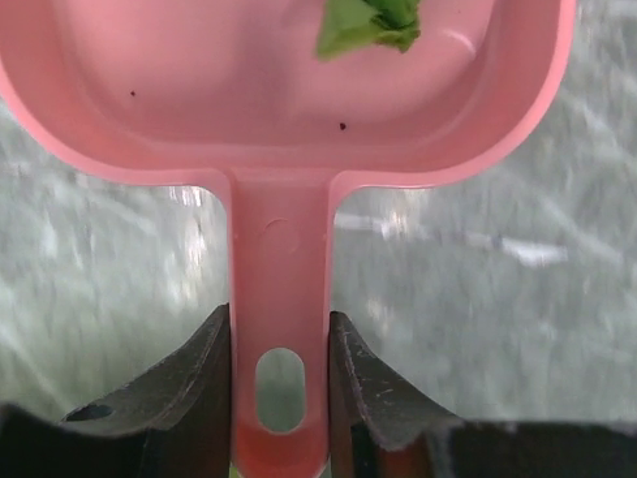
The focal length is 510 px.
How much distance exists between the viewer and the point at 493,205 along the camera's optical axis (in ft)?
0.581

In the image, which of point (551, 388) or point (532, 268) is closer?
point (532, 268)

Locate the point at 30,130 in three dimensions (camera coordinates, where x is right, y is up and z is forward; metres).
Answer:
(-0.067, 0.025, 0.118)

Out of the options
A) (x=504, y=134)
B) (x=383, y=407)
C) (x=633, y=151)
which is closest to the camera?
(x=383, y=407)

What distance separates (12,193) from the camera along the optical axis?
0.544 feet

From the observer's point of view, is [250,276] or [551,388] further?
[551,388]

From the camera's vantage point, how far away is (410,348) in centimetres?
19.7

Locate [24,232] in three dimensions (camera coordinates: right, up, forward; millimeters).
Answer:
(-100, 2, 171)

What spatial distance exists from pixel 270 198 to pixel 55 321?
11.1cm

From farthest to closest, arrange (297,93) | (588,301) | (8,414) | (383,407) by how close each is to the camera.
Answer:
1. (588,301)
2. (297,93)
3. (383,407)
4. (8,414)

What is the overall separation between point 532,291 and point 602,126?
0.062 metres

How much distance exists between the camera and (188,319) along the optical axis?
18.7cm

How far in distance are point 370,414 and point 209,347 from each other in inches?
1.79

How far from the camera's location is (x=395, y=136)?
150 mm

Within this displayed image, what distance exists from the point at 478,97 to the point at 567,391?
0.441 ft

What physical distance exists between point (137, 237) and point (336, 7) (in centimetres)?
9.8

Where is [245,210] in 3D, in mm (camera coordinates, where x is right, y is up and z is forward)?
(-18, 7, 125)

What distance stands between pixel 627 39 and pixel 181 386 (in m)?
0.164

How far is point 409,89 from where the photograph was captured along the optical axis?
149 mm

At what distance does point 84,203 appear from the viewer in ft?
0.554

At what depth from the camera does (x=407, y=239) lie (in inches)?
7.08

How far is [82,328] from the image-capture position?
186 mm

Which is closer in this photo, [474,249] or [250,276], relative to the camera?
[250,276]
